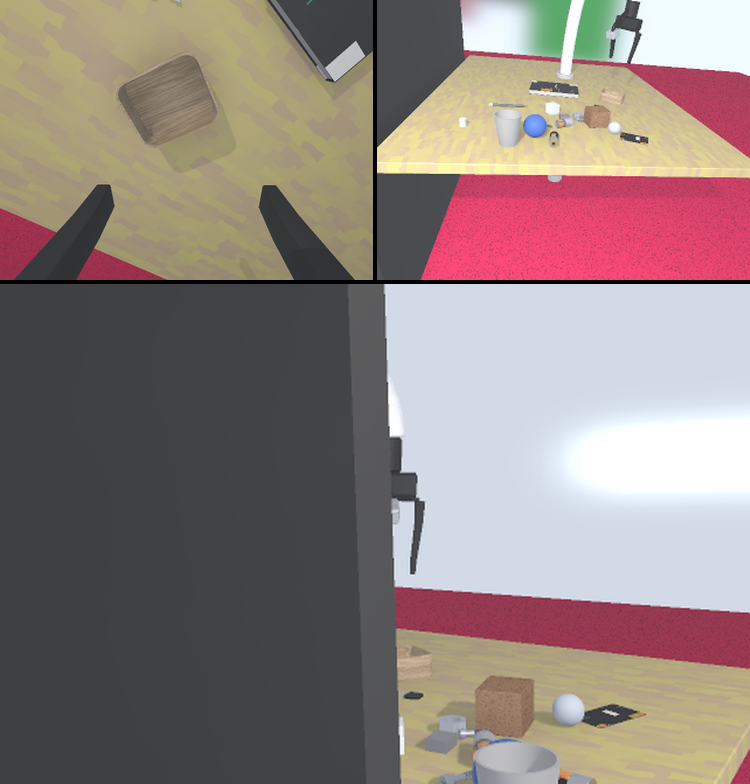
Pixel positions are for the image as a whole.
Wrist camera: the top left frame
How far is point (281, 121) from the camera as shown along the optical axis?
271mm

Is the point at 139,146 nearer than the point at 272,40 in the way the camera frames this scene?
No

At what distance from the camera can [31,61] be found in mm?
230

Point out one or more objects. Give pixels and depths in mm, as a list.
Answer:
- tray (168, 100): 251 mm

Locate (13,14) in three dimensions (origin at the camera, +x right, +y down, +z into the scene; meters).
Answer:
(-0.178, -0.130, 0.211)

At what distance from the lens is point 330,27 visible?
0.692 feet

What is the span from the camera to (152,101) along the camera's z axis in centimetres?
25.1

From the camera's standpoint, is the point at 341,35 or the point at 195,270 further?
the point at 195,270

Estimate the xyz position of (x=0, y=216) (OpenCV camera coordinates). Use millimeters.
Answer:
(-1048, 433, 1153)

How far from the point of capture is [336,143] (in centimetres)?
28.7

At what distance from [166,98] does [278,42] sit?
0.14 metres

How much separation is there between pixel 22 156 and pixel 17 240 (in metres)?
1.37

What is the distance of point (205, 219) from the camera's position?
0.34 m

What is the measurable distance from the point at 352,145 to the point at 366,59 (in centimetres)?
11.5

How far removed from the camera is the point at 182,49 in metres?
0.23

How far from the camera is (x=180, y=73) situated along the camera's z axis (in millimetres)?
238

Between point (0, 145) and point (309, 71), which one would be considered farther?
point (0, 145)

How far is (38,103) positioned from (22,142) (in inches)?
2.48
